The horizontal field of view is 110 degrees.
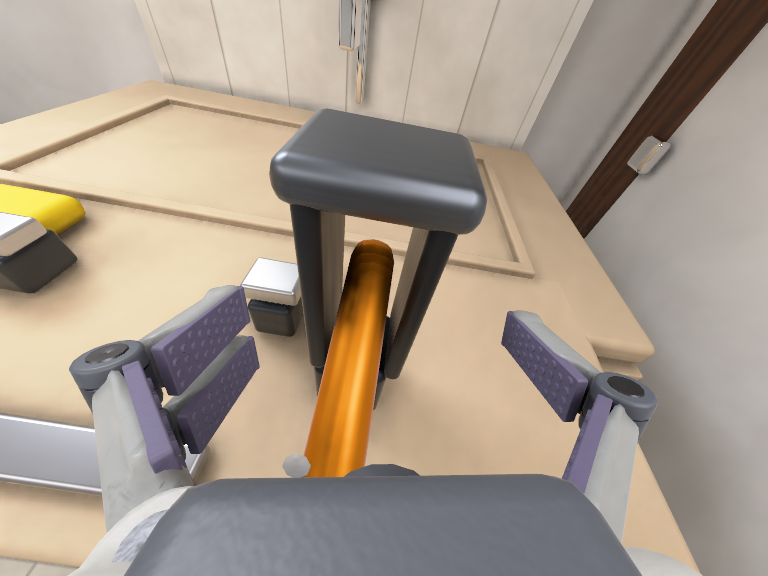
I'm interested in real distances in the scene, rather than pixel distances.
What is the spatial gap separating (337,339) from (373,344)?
0.02m

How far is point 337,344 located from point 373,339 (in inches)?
0.88

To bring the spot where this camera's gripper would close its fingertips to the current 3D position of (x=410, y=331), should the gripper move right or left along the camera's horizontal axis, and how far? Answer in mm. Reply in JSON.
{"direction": "right", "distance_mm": 21}

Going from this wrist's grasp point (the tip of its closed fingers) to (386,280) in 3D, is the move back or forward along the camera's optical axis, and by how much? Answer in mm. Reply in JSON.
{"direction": "forward", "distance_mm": 62}

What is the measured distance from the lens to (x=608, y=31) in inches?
35.58

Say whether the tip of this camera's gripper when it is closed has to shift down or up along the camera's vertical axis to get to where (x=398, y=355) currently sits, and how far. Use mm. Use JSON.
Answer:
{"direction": "down", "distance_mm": 34}

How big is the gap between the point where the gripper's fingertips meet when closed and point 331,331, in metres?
0.13

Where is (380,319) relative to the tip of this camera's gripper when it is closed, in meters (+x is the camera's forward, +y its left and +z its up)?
(0.048, 0.000, -0.002)

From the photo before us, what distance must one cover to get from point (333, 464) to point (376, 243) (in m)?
0.14

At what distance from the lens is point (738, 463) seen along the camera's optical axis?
22.81 inches

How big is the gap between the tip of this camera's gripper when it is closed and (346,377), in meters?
0.04

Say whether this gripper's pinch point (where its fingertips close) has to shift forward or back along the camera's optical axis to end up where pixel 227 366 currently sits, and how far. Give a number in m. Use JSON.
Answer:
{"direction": "back", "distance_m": 0.021}

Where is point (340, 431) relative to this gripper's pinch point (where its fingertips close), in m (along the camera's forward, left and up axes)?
(0.011, 0.020, -0.056)

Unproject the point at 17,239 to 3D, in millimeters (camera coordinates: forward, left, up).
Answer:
(334, 449, 59)

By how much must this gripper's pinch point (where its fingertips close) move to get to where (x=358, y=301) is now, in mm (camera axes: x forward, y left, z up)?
(46, 14, 10)

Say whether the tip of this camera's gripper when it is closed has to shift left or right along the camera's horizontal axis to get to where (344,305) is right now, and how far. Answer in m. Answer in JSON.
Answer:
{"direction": "left", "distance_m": 0.024}

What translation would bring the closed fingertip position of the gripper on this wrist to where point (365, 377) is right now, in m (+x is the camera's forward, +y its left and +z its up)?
(0.027, 0.008, -0.033)

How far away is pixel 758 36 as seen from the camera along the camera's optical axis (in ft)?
2.21

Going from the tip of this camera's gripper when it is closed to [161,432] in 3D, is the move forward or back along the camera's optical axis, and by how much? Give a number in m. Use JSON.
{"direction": "back", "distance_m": 0.079}

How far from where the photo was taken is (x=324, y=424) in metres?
0.14
